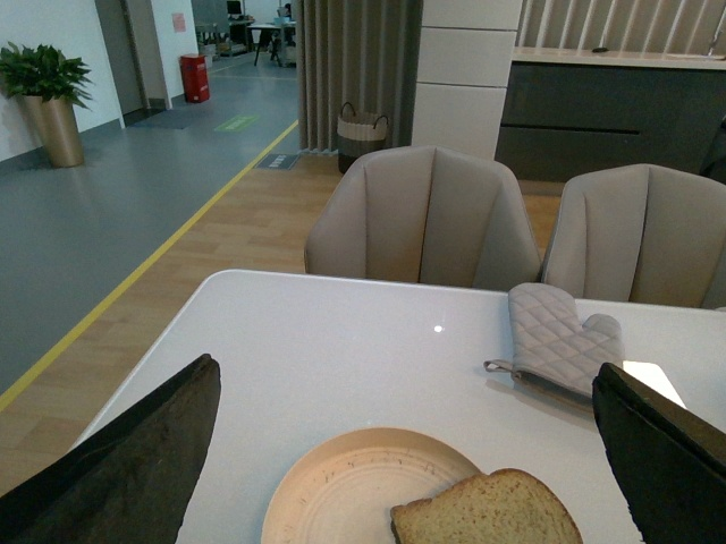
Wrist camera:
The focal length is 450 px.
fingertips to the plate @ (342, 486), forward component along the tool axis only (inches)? 8.2 inches
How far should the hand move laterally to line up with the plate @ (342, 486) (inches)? 1.1 inches to the left
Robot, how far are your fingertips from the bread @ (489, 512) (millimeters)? 353 millimeters
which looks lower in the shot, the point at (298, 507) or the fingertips the point at (298, 507)
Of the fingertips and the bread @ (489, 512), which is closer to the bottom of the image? the bread @ (489, 512)
